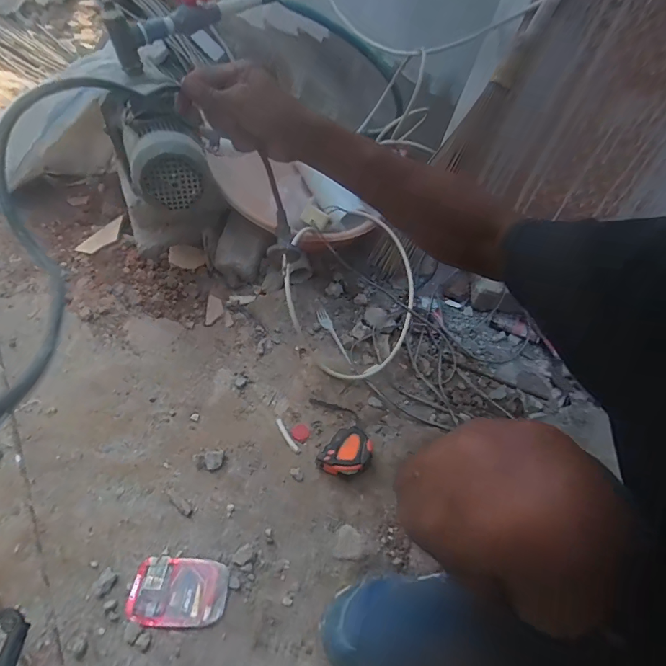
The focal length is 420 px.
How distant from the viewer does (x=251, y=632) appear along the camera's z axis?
1.813 feet

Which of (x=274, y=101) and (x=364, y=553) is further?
(x=364, y=553)

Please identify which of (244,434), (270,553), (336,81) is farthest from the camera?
(336,81)

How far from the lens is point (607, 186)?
0.76 metres

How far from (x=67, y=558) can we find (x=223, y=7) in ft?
3.37

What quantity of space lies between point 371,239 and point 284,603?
75.2cm

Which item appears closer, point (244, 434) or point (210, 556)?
point (210, 556)

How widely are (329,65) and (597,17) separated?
91.2 cm

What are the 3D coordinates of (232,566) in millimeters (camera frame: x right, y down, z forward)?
(-146, 338, 604)

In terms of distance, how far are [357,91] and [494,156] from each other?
2.476 ft

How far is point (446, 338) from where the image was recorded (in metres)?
0.90

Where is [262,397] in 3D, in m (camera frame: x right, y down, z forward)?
(-0.132, 0.121, 0.782)

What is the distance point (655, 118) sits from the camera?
2.272ft

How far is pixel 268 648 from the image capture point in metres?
0.54

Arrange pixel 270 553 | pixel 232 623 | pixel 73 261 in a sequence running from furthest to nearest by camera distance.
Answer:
pixel 73 261 → pixel 270 553 → pixel 232 623

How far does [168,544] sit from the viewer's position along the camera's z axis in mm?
615

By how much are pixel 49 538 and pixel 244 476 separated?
282mm

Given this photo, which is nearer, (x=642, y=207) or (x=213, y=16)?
(x=642, y=207)

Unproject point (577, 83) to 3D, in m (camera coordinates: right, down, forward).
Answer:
(0.442, -0.450, 0.752)

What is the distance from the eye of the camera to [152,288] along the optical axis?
89.1 centimetres

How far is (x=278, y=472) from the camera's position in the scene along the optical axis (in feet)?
2.28

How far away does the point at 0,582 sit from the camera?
22.03 inches

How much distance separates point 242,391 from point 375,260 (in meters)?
0.46
